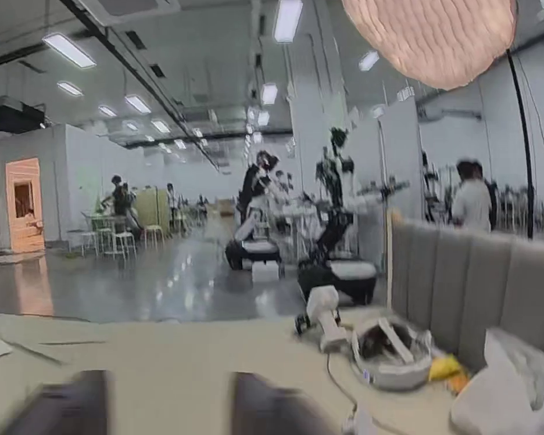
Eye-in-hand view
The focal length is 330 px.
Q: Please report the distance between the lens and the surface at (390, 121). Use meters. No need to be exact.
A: 3.3 meters
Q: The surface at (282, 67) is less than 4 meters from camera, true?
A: no
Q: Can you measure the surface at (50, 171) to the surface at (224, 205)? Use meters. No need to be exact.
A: 4.4 meters
